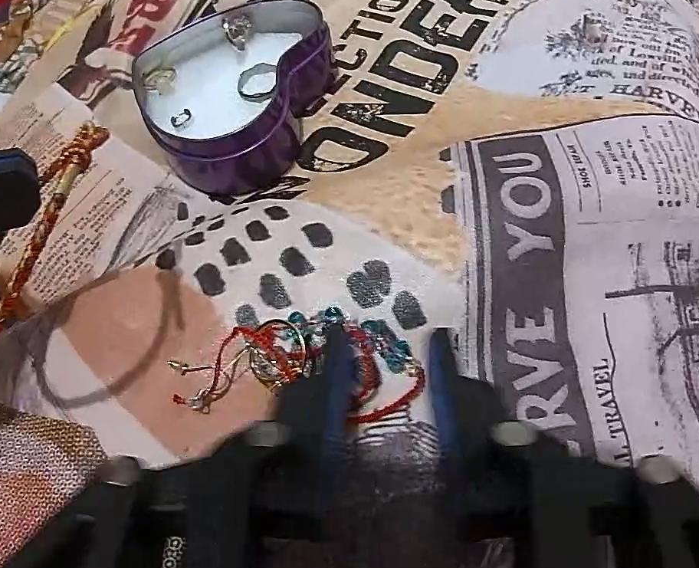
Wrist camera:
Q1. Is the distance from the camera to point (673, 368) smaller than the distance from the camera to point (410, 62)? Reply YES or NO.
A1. YES

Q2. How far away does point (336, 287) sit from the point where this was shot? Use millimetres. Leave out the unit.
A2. 134

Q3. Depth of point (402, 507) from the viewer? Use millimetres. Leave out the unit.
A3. 103

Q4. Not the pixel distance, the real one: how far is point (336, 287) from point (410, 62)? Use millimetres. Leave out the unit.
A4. 141

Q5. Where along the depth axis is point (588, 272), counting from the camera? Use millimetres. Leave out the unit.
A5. 132

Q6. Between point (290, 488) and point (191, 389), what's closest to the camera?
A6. point (290, 488)

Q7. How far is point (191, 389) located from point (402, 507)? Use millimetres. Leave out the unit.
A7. 62

